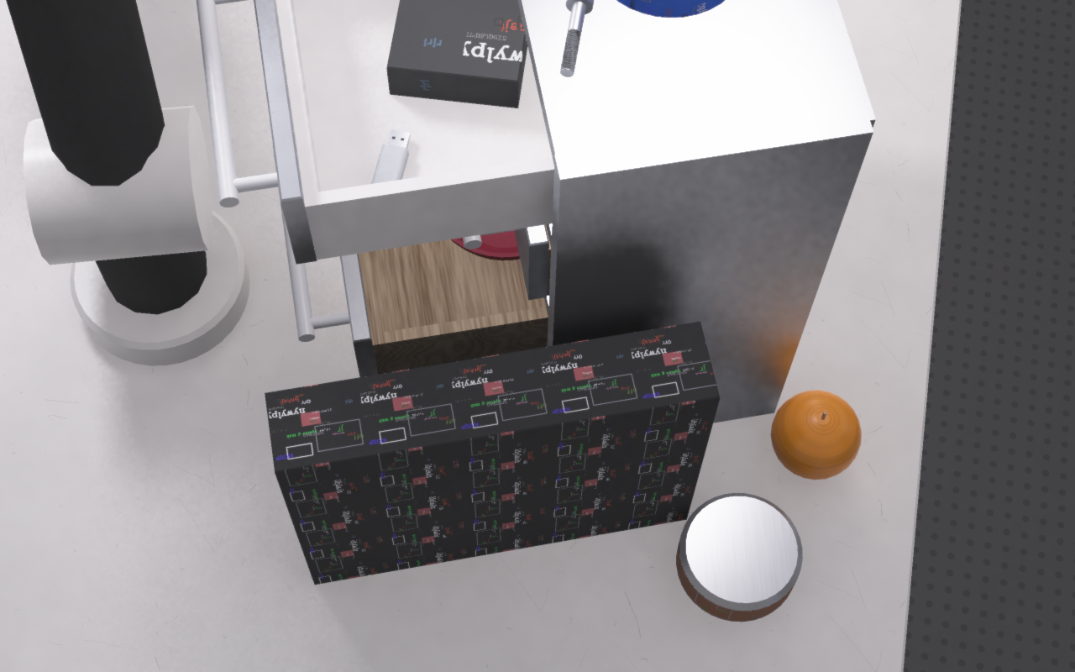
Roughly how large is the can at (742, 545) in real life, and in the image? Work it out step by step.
True span ≈ 8.8 cm
Endpoints: (719, 617), (759, 497)
Apparent span = sqrt((759 - 719)^2 + (617 - 497)^2) = 126 px
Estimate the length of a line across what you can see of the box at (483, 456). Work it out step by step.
True span ≈ 26.7 cm
Endpoints: (281, 490), (714, 418)
Apparent span = sqrt((714 - 281)^2 + (490 - 418)^2) = 439 px
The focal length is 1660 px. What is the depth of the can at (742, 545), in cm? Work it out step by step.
Depth = focal length * true span / apparent span = 1660 * 8.8 / 126 = 115.9 cm
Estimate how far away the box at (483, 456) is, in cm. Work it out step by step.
Depth = focal length * true span / apparent span = 1660 * 26.7 / 439 = 101.0 cm
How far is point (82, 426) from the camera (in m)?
1.210
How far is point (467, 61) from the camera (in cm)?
97.2
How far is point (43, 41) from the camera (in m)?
0.992
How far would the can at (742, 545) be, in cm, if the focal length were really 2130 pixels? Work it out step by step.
Depth = focal length * true span / apparent span = 2130 * 8.8 / 126 = 148.8 cm
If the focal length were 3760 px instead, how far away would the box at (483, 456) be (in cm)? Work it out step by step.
Depth = focal length * true span / apparent span = 3760 * 26.7 / 439 = 228.7 cm
